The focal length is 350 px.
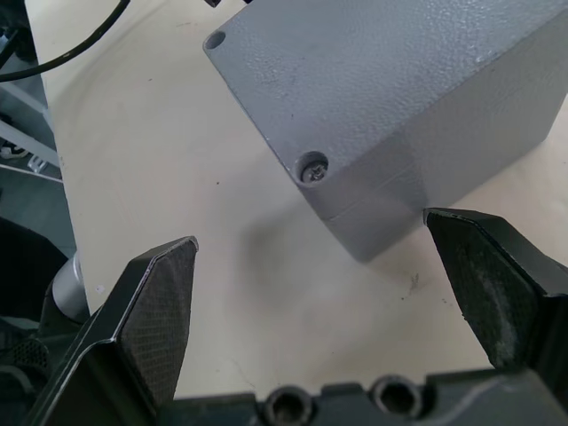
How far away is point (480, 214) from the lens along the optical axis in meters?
0.085

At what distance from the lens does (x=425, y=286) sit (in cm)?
10.7

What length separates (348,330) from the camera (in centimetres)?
11.0

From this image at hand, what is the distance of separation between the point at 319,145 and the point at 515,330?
53 mm

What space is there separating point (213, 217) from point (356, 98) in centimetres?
8.8

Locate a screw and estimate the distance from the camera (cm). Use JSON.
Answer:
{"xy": [312, 169], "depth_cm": 7.2}

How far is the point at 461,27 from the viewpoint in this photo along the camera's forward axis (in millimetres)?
72

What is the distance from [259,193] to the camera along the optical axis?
0.469 ft

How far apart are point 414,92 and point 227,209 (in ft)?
0.304

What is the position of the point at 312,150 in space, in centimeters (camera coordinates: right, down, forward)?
(0.6, -1.3, 7.3)

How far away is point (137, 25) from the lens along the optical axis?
0.238m

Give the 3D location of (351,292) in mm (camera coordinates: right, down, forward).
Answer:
(23, 27, 114)

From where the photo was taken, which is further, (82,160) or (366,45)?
(82,160)

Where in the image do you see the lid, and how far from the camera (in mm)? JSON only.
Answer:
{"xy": [382, 80], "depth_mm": 75}

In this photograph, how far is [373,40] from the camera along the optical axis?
8.0 cm

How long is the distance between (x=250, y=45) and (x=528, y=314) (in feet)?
0.296

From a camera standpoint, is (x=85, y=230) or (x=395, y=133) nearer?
(x=395, y=133)

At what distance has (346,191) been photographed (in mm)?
76

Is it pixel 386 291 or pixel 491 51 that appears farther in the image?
pixel 386 291
